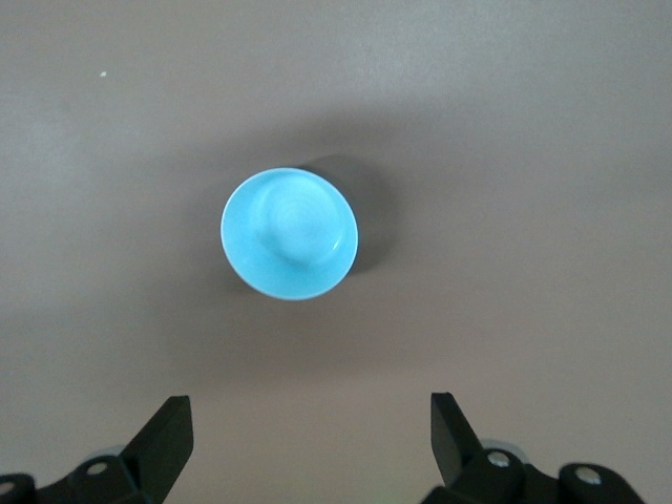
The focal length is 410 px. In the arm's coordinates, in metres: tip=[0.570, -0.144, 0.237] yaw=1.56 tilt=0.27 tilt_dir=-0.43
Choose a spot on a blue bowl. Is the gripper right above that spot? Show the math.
Blue bowl: at (290, 235)
Spot straight below the gripper: (350, 233)
Error right in the picture ≈ -0.060 m
Error up in the picture ≈ -0.011 m
Picture right, in the arm's axes = (cos(yaw), sin(yaw)) = (cos(1.56), sin(1.56)) = (0.011, 1.000)
Picture up, in the arm's axes = (-sin(yaw), cos(yaw)) = (-1.000, 0.011)
Move = error right × picture right + error up × picture up = -0.060 × (0.011, 1.000) + (-0.011) × (-1.000, 0.011) = (0.010, -0.060) m
Target = tip + move = (0.570, -0.144) + (0.010, -0.060) = (0.580, -0.204) m
Length of the move = √(0.010² + (-0.060)²) = 0.061 m
Lined up (within 0.02 m)? 0.061 ≥ 0.02, so no
